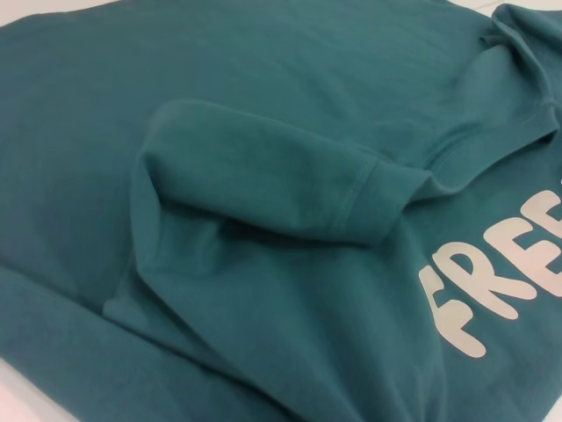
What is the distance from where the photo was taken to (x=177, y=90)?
0.387m

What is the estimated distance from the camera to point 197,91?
15.33 inches

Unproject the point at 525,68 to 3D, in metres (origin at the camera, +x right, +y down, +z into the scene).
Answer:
(0.213, -0.124, 0.458)

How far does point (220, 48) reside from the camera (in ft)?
1.427

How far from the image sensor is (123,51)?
0.415 meters

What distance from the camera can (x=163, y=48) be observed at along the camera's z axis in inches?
16.74

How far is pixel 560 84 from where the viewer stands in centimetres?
44.1

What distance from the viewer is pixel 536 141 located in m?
0.389

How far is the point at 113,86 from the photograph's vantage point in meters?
0.382

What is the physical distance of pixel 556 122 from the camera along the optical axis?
39.9cm
